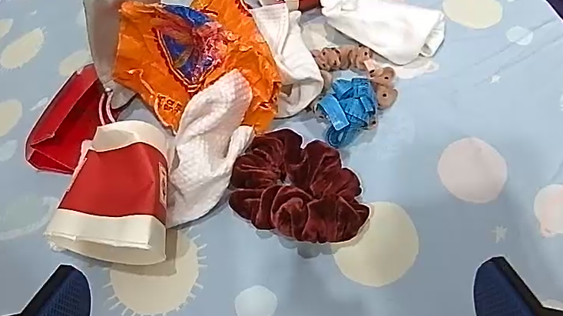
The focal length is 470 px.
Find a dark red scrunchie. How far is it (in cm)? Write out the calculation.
Pixel: (296, 185)
Endpoints: (235, 166), (370, 213)
Size in the image = √((370 − 235)² + (213 − 166)²) = 143 px
Real size ≈ 8.7 cm
Depth = focal length × real size ÷ size in the image = 470 × 8.7 ÷ 143 = 28.6 cm
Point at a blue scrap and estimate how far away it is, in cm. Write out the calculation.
Pixel: (346, 108)
Endpoints: (337, 78), (357, 137)
Size in the image = √((357 − 337)² + (137 − 78)²) = 62 px
Real size ≈ 4.1 cm
Depth = focal length × real size ÷ size in the image = 470 × 4.1 ÷ 62 = 31.1 cm
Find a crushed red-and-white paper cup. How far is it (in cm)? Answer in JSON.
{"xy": [116, 196], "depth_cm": 27.8}
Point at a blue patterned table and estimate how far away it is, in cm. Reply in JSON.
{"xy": [469, 242], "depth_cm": 26.0}
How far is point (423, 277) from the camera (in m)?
0.253
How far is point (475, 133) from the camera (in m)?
0.308
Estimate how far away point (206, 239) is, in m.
0.292
